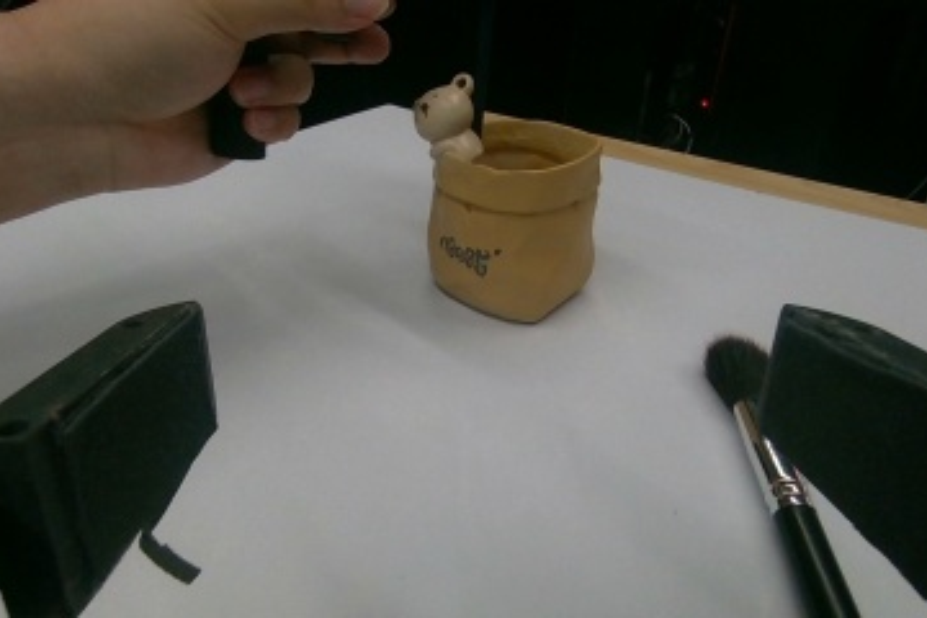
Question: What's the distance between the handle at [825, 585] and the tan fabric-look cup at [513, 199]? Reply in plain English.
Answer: The segment joining the handle at [825, 585] and the tan fabric-look cup at [513, 199] has a length of 16.3 centimetres.

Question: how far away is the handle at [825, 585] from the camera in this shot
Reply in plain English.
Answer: Measured from the camera, the handle at [825, 585] is 14.6 centimetres away.

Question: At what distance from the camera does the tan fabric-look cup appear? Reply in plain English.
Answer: In camera coordinates, the tan fabric-look cup has a depth of 23.4 centimetres.

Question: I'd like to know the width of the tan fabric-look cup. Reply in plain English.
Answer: Side to side, the width of the tan fabric-look cup is about 7.5 centimetres.

